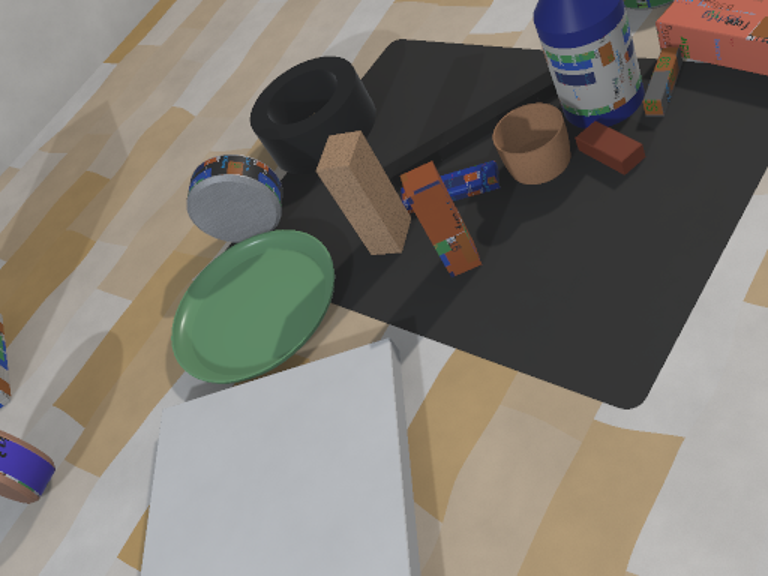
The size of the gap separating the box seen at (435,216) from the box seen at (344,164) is 4.0 centimetres.
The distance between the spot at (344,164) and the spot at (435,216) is 8.1 centimetres.
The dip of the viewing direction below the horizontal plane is 45 deg.
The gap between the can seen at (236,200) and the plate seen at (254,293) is 0.7 centimetres.
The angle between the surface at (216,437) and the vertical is 90 deg.
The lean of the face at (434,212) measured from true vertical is 0 deg.
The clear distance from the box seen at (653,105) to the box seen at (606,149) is 3.3 centimetres.
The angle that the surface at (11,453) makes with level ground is 61 deg.
